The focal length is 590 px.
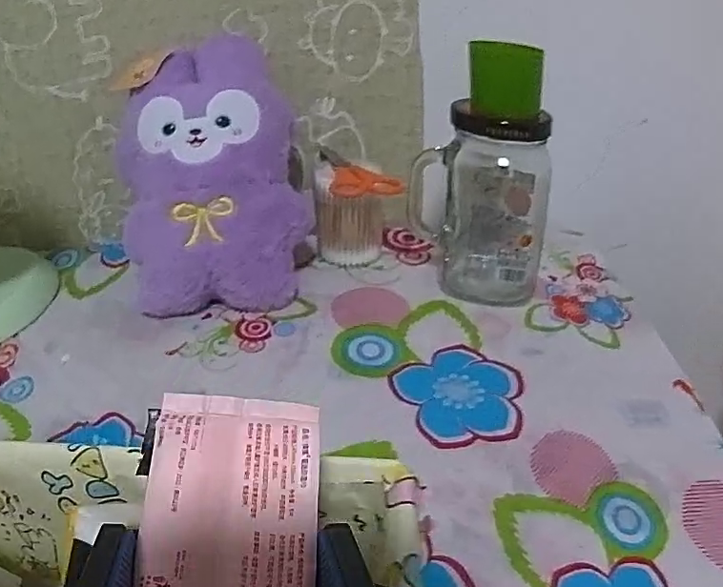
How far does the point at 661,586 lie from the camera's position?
235 mm

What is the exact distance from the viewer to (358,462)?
0.574 feet

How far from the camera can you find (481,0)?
458mm

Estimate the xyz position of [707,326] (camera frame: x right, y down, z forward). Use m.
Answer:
(0.441, 0.020, 0.650)

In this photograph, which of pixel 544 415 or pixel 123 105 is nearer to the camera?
pixel 544 415

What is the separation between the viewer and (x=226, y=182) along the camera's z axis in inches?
15.65

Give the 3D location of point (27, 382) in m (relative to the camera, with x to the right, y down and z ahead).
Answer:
(-0.226, 0.056, 0.350)

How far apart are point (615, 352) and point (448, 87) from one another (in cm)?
26.0

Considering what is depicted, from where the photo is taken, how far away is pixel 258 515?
0.116m

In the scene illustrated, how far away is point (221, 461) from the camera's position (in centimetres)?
12.4

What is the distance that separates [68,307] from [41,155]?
0.535 ft

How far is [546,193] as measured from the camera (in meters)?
0.398

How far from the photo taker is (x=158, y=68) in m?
0.422

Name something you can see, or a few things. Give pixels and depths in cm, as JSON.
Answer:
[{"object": "fabric bin", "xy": [0, 495], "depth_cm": 17.6}, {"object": "pink packet", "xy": [229, 580], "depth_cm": 10.4}, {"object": "purple plush", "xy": [215, 190], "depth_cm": 39.5}]

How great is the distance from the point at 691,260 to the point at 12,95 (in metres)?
0.715

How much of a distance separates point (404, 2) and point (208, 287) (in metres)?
0.291

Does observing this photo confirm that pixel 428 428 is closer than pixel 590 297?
Yes

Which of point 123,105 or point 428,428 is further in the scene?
point 123,105
